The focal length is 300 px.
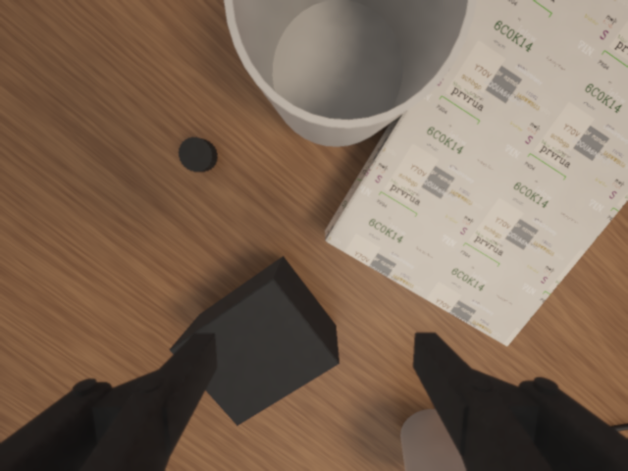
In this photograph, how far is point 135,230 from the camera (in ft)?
0.746

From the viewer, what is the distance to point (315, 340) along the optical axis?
0.614ft

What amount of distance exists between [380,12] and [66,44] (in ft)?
0.685

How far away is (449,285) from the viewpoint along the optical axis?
0.194m

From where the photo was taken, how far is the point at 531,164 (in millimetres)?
177

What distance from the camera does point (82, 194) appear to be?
0.730ft

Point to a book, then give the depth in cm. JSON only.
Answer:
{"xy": [500, 164], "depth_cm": 17.7}

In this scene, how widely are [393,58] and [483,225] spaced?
12.1 centimetres

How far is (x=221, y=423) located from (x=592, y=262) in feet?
1.069

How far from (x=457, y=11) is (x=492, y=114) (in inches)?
2.93

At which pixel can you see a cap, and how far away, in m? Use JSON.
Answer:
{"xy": [197, 154], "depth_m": 0.203}

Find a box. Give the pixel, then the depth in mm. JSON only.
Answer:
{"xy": [266, 341], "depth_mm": 188}

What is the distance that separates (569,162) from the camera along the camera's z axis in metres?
0.176

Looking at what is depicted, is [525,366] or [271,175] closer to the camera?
[271,175]

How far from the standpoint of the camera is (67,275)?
23.7 centimetres

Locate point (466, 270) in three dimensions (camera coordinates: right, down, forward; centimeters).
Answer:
(9.8, 2.2, 19.1)

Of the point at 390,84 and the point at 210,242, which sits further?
the point at 210,242

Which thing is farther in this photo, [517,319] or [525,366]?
[525,366]

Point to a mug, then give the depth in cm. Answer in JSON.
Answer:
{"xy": [346, 59], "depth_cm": 19.5}

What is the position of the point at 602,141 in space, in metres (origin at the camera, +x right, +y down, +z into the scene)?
(0.167, -0.054, 0.173)

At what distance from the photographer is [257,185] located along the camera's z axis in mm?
218
